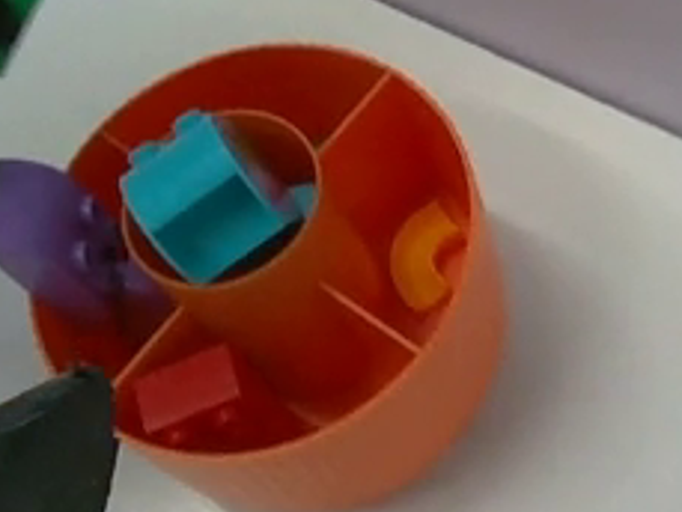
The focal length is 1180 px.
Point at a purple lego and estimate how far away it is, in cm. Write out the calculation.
Position in the image: (49, 230)
Endpoints: (34, 293), (103, 212)
Span in the image = sqrt((103 - 34)^2 + (293 - 212)^2) = 106 px
Physical span: about 3.3 cm
Depth = focal length * physical span / span in the image = 1180 * 3.3 / 106 = 36.7 cm
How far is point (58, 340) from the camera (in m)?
0.373
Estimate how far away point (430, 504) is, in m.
0.424
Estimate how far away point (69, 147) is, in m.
0.506
